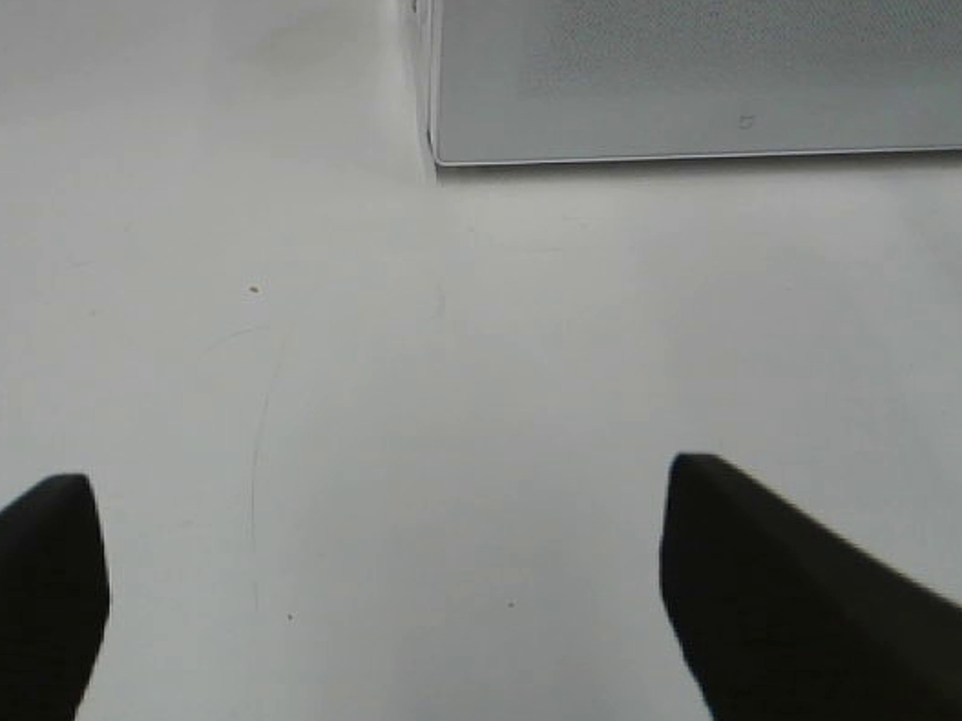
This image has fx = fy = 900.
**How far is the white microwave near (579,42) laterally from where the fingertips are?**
Right 10.7 cm.

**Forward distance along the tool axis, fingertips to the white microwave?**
38.5 cm.

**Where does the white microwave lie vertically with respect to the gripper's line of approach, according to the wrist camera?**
Up 4.2 cm.

